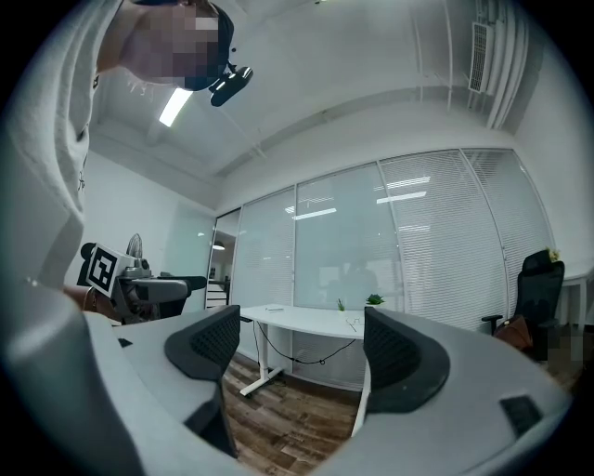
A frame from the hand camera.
Q: Give a pixel on any table, and its distance along the optical axis in meters. If something is missing from the image, reply 'N/A'.
A: (305,320), 0.90 metres
